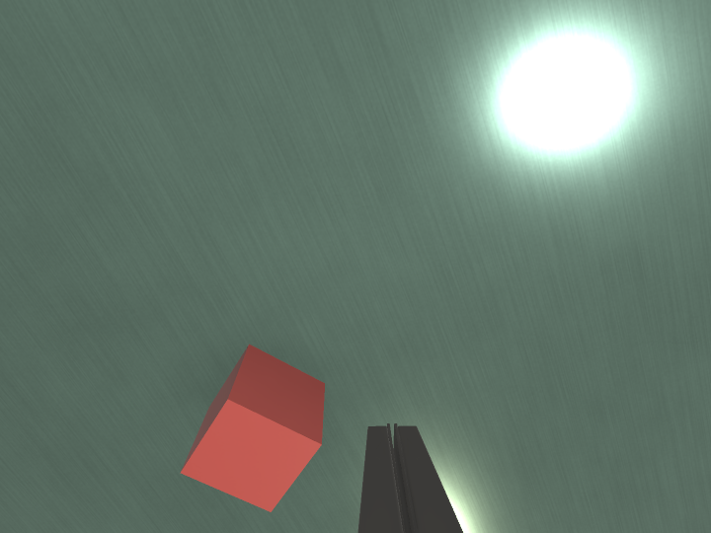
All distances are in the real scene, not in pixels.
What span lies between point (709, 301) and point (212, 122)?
151 millimetres

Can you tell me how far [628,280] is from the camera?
12.9 cm

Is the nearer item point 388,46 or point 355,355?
point 388,46

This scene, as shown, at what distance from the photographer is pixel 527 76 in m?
0.109

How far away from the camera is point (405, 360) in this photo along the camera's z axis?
0.135 m

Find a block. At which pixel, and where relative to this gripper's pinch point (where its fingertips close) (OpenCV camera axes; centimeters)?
(259, 430), offset (-3.2, 0.1, 1.0)

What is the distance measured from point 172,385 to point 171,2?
10.4 cm

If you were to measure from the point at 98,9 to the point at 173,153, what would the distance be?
3.5 centimetres

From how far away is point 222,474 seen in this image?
0.114 metres

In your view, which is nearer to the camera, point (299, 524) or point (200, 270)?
point (200, 270)

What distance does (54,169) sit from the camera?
11.3 cm

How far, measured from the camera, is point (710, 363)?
5.49 inches

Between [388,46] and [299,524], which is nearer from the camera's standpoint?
[388,46]

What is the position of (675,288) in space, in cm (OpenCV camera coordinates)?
(9.5, 0.7, 13.0)

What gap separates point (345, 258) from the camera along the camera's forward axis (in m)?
0.123

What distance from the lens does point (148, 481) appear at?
14.8cm

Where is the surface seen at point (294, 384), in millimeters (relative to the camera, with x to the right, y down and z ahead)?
(-18, 34, 127)

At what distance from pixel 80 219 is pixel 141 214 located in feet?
0.054
